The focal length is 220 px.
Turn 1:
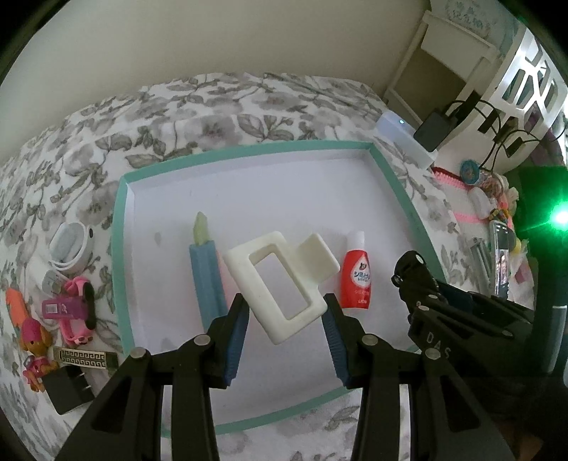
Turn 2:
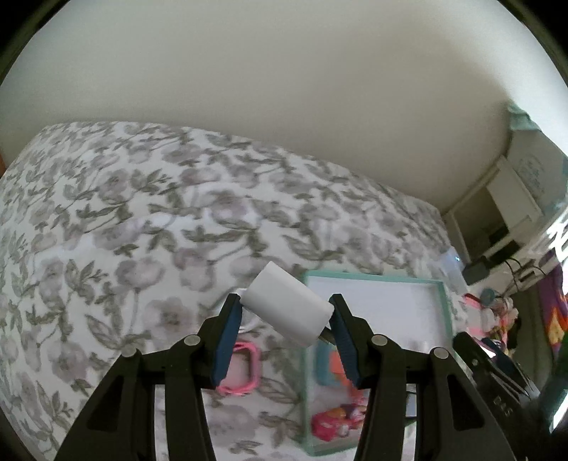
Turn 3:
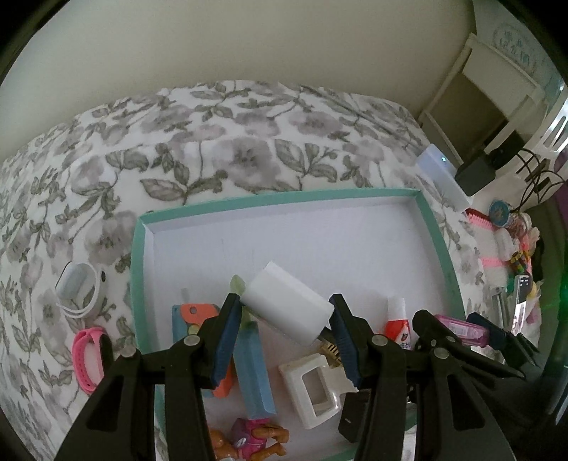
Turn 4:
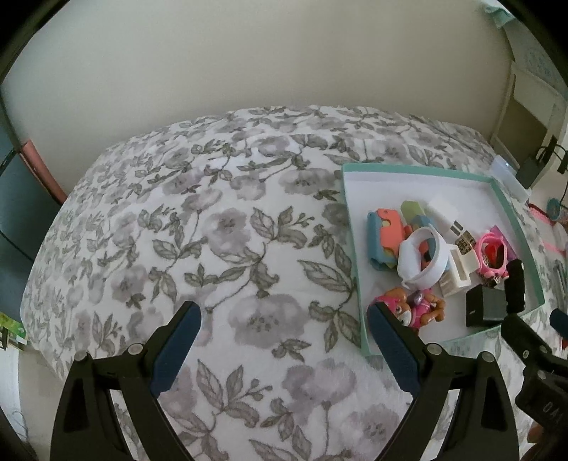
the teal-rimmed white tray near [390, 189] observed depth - 10.7 in
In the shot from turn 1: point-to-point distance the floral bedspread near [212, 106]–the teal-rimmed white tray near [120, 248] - 9.4 in
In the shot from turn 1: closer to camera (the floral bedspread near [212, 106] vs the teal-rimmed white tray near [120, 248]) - The teal-rimmed white tray
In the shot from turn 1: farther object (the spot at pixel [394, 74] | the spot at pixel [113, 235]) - The spot at pixel [394, 74]
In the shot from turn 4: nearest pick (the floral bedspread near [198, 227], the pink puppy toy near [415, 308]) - The pink puppy toy
